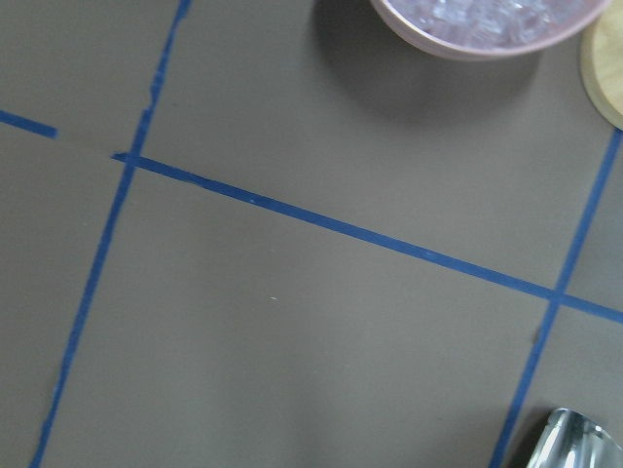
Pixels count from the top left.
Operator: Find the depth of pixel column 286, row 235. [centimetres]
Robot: approx. 40.2 centimetres
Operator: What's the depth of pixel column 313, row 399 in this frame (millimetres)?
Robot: approx. 409 millimetres
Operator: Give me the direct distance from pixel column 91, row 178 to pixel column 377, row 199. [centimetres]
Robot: approx. 25.5 centimetres
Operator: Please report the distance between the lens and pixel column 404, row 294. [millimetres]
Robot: approx. 405 millimetres
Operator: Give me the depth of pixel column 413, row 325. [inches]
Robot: approx. 16.0 inches
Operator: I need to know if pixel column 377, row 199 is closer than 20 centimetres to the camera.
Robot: no
